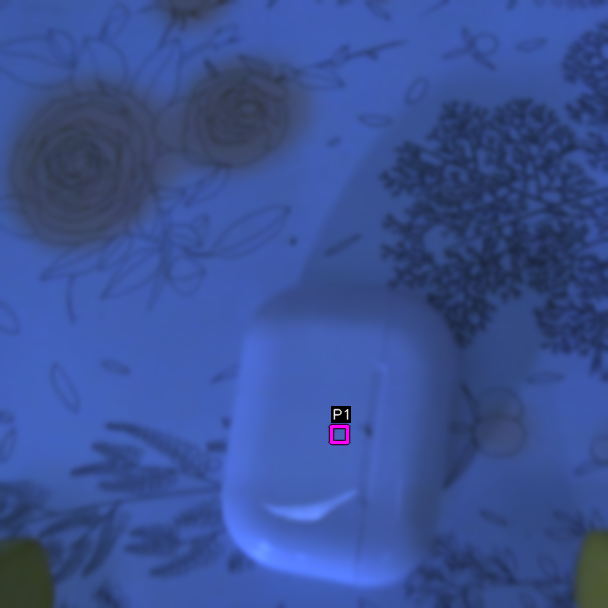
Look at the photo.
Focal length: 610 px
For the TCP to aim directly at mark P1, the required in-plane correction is 0.5 centimetres to the right and 0.5 centimetres up.
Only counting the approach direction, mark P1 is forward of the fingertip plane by 2.9 centimetres.
